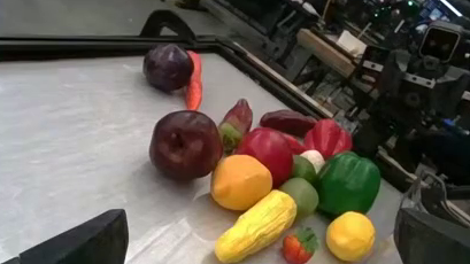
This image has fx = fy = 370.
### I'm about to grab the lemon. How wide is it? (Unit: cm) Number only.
5.5

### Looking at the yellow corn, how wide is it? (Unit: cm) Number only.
3.5

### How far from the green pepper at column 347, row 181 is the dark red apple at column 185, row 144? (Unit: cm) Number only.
20.8

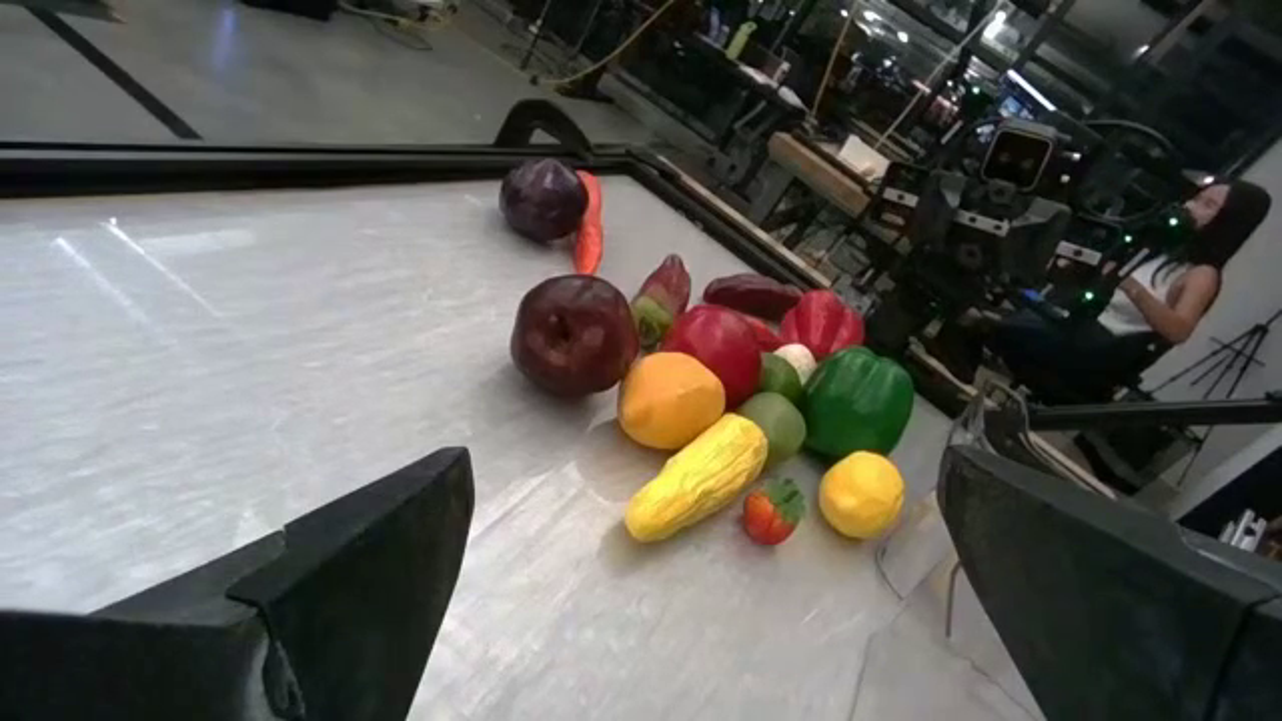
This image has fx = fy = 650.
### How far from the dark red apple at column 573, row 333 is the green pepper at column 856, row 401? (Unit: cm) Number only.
20.8

